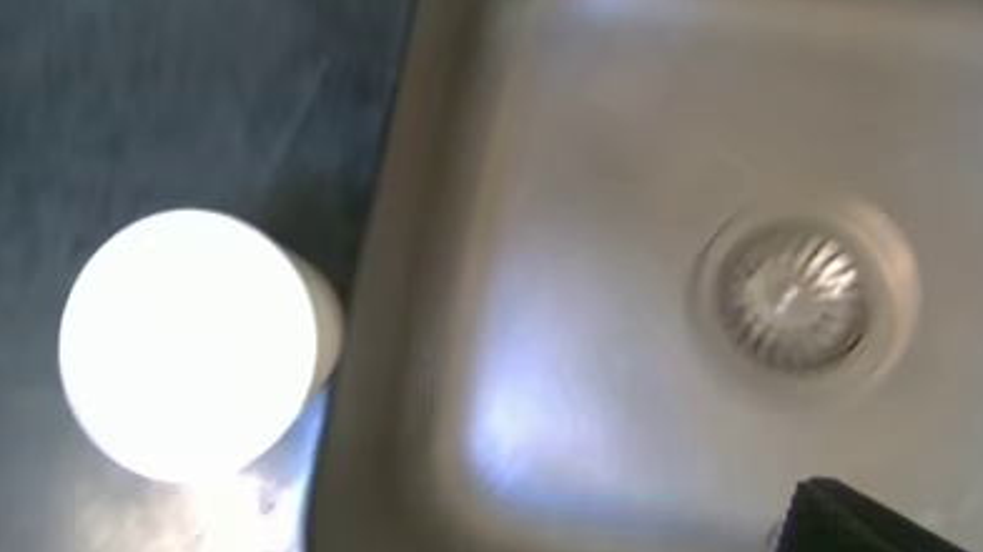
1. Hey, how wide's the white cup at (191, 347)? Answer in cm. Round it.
7
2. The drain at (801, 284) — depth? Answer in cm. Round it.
28
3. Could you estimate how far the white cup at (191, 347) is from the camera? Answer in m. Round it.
0.22
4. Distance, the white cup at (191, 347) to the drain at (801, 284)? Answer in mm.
207
